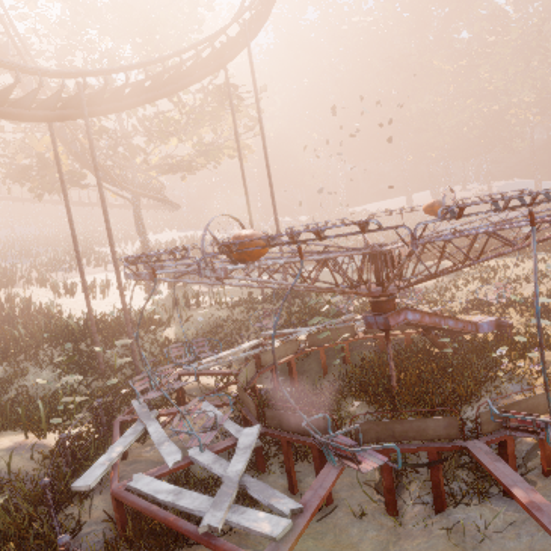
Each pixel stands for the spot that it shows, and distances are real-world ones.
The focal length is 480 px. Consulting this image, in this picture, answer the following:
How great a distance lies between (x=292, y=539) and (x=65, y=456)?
5.96 meters

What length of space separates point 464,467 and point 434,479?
4.05 ft

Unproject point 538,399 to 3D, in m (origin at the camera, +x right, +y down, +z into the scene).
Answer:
(3.87, 1.84, 7.18)

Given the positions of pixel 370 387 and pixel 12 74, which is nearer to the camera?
pixel 370 387

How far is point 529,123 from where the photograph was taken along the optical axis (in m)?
78.4

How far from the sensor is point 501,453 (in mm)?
7049

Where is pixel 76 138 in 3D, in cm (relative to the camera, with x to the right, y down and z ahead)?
(-989, -675, 2389)

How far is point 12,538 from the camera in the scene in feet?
22.9

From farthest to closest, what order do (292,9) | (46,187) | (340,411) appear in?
(292,9) → (46,187) → (340,411)

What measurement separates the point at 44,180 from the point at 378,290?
86.1 feet

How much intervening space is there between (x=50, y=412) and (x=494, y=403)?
11.3 meters

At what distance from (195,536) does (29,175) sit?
93.5 ft

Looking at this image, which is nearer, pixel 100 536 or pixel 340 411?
pixel 100 536

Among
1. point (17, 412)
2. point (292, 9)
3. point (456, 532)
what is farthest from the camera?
point (292, 9)

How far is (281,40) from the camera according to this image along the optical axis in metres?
74.0

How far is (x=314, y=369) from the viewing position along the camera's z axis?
14.2 m

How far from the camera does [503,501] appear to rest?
23.1ft

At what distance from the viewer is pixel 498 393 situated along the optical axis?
9901 millimetres

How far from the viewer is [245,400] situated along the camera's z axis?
9.40 metres

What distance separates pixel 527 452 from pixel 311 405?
4493 mm

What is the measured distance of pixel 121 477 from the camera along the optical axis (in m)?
9.21

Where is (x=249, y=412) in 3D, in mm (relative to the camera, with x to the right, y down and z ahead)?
(-508, 2690, 9299)
